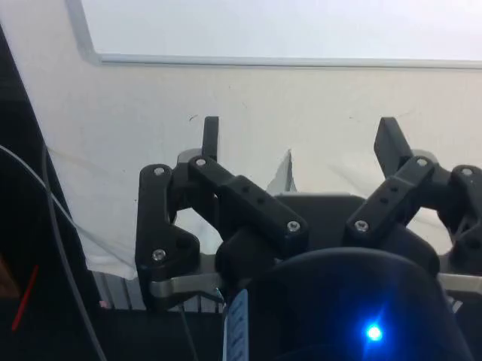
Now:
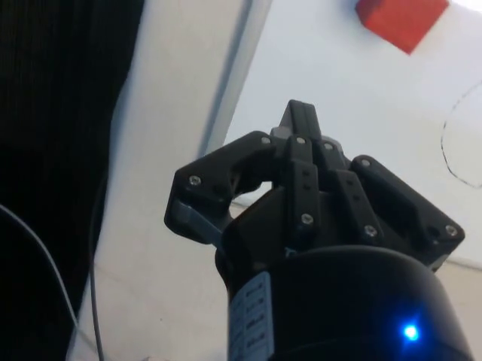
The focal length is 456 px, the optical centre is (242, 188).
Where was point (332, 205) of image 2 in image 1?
moved
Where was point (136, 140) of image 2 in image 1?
[14, 25]
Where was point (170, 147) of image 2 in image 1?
[44, 22]
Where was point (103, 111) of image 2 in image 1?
hidden
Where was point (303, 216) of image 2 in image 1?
moved
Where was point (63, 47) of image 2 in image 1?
out of view
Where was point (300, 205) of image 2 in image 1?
moved
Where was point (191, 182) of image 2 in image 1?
moved
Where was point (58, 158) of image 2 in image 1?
hidden
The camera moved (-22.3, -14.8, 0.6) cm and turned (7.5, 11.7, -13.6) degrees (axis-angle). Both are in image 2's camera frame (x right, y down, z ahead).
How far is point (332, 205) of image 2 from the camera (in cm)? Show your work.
Same point in image 1: it moved, so can't triangulate
Estimated depth ≈ 15.3 cm
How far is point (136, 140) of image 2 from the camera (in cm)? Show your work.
Same point in image 1: (14, 25)
Lens distortion: small
Without the rotation = (14, 25) rotated by (-7.5, -11.7, 13.6) degrees = (-58, 11)
Shift in x = -58 − 136 = -194 px
Pixels from centre = -58 − 242 = -300 px
Depth = (focal length × move right − pixels from centre × move ahead) ÷ shift = (456 × (-22.3) − (-300) × 0.6) ÷ (-194) = (-10168.8 − (-180)) ÷ (-194) = -9988.8 ÷ (-194) = 51.5 cm
